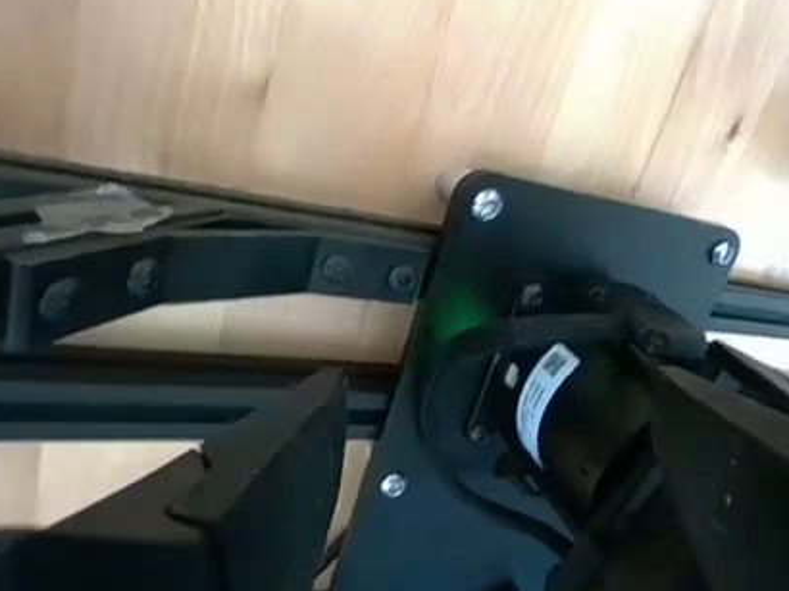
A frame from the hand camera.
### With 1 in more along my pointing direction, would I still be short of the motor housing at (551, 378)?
Yes.

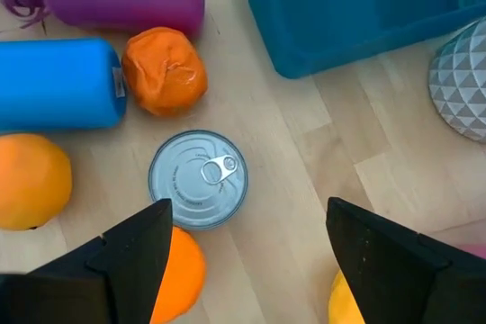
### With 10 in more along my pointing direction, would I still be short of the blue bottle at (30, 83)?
No.

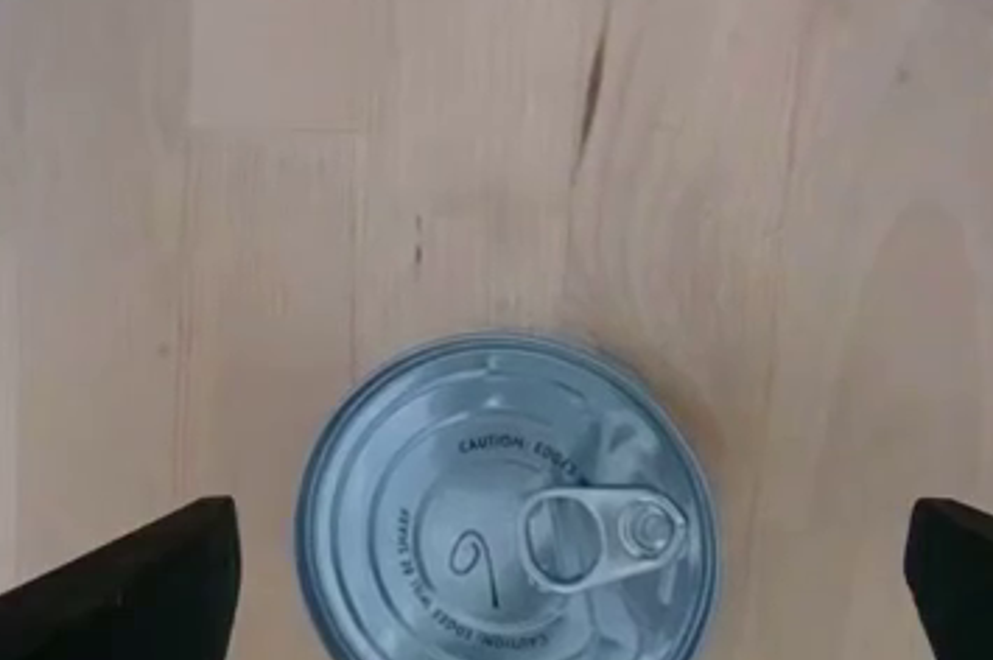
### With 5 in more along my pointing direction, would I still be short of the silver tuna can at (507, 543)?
No.

